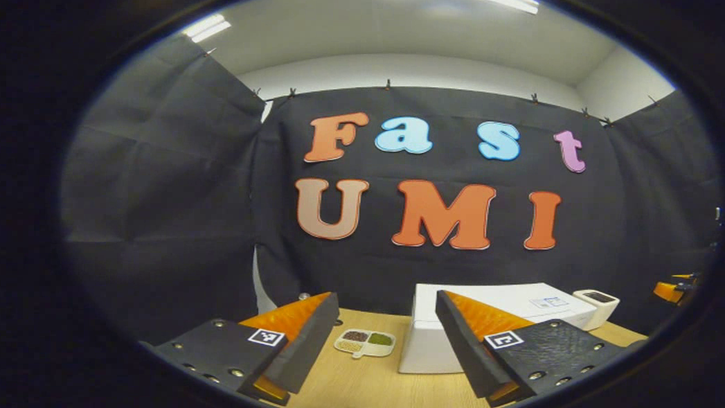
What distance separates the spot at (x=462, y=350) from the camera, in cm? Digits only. 6.9
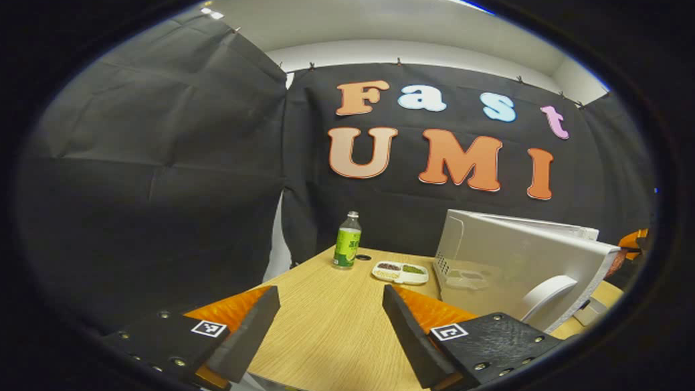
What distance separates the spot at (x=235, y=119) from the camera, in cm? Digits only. 77.5
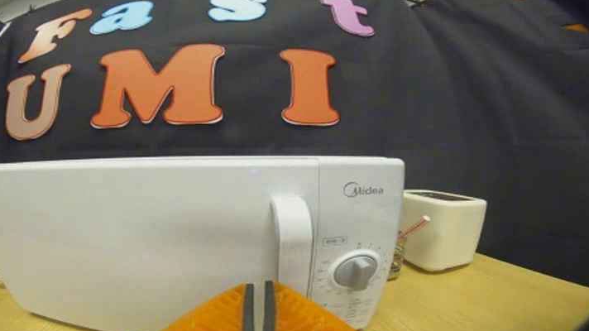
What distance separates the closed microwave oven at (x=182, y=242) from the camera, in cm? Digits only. 14.8
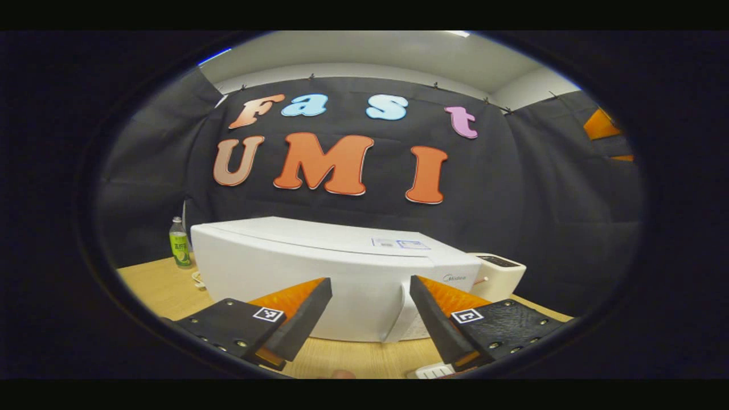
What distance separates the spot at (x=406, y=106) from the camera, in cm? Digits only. 59.3
